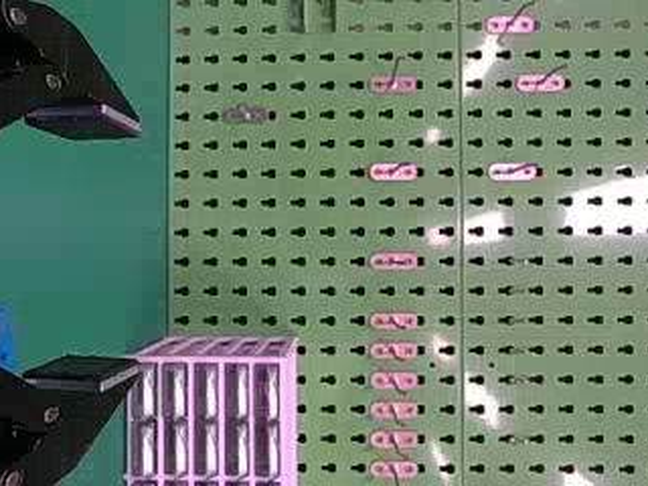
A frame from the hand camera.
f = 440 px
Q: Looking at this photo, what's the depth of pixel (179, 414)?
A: 574 mm
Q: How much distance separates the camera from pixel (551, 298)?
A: 719 mm
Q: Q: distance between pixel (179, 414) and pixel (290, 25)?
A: 634 mm
